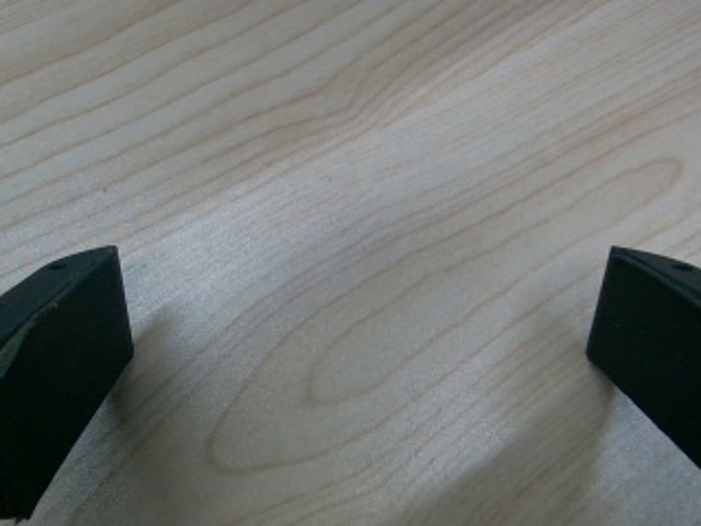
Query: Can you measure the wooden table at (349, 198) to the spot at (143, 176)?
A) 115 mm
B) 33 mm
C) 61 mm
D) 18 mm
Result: B
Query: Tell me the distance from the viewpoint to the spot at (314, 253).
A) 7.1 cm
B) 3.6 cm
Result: A
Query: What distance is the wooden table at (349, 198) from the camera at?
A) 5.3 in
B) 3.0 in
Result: B
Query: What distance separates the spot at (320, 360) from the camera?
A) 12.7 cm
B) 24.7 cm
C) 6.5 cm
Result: C
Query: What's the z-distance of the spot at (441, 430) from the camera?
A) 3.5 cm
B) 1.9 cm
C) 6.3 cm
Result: C
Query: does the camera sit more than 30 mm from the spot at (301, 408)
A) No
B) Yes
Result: B
